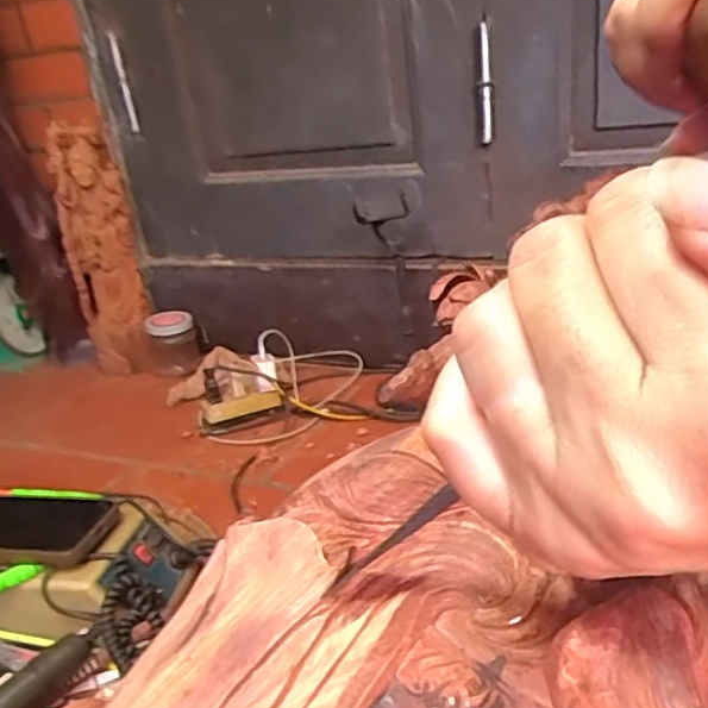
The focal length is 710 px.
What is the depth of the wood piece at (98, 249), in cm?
108.7
